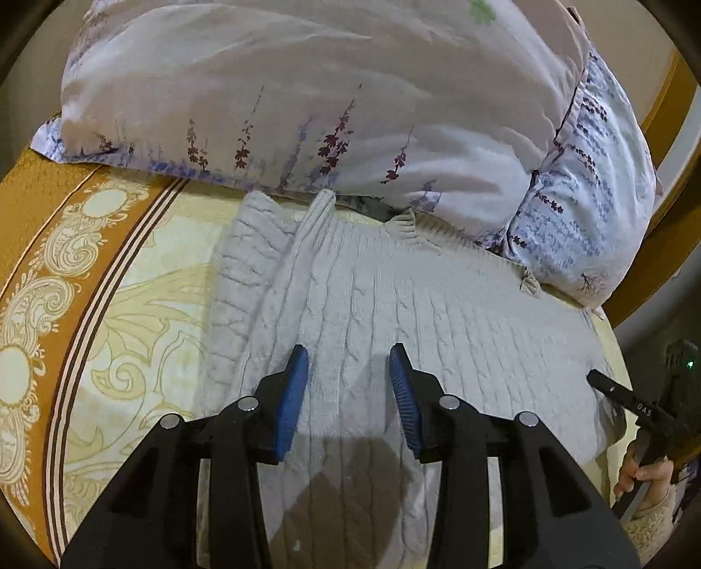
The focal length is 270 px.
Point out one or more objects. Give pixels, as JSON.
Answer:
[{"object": "grey cable-knit sweater", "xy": [394, 285]}]

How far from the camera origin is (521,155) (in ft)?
0.691

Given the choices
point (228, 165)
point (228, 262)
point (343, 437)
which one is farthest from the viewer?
point (228, 165)

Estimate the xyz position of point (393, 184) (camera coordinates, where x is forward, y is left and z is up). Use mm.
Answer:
(200, -35, 79)

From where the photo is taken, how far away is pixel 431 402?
0.077 metres

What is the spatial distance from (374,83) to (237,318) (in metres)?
0.157

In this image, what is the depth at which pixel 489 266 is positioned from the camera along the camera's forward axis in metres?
0.259

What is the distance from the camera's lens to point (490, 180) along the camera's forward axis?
0.669 ft

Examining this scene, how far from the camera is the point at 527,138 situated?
0.195m

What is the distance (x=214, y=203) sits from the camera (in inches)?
6.94

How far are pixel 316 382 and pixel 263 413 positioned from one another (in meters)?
0.042

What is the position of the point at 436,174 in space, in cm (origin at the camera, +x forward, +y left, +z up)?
(19.6, -7.0, 8.8)

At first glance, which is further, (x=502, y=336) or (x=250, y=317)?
(x=502, y=336)

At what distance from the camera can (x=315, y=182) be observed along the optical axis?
19.5 cm

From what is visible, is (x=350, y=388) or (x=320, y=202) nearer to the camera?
(x=350, y=388)

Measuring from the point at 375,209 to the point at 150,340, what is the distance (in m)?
0.200

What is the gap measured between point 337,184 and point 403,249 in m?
0.073

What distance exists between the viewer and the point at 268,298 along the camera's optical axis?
4.85 inches
